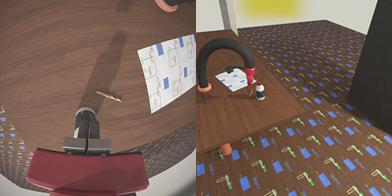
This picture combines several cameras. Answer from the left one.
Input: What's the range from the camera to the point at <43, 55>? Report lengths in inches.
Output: ~7.9 inches.
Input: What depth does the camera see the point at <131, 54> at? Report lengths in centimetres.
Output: ~22.7 centimetres.
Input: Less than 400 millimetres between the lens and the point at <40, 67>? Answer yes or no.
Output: Yes.
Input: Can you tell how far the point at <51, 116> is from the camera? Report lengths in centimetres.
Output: ~26.6 centimetres.
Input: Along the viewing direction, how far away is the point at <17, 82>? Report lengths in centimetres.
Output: ~21.2 centimetres.
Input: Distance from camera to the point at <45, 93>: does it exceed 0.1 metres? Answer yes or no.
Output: Yes.
